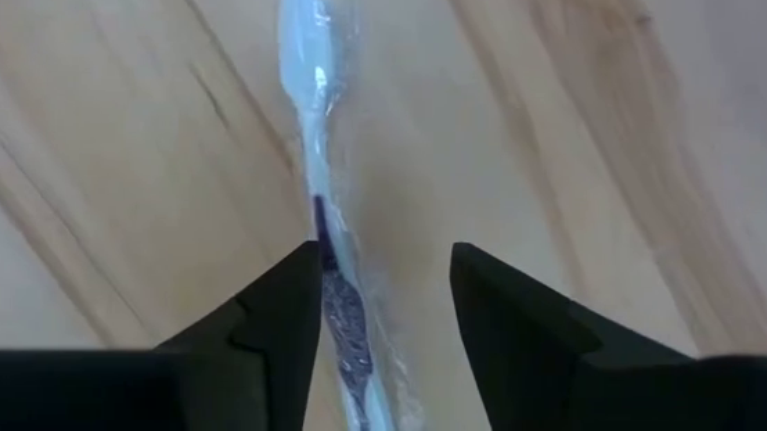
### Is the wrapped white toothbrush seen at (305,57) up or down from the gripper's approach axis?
up

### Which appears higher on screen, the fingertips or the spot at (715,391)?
the fingertips

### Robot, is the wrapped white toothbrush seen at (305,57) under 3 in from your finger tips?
yes

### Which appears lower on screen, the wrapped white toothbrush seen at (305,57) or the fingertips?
the fingertips

